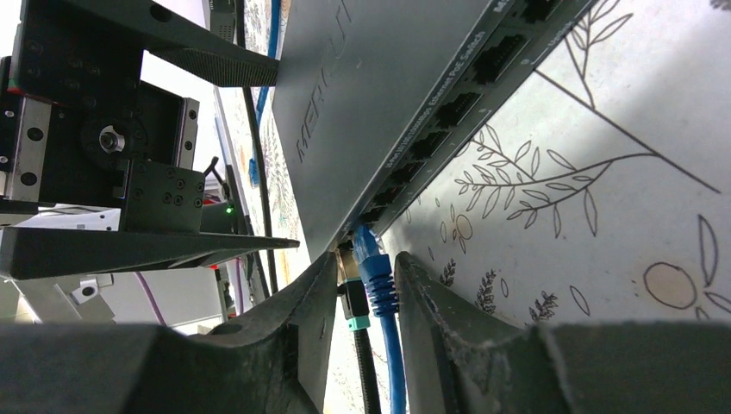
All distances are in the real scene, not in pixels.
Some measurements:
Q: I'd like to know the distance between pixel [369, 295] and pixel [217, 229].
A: Approx. 49.2 cm
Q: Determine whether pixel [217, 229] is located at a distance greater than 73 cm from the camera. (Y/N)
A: N
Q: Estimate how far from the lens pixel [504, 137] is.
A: Approx. 9.7 cm
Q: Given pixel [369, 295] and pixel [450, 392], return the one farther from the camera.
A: Pixel [369, 295]
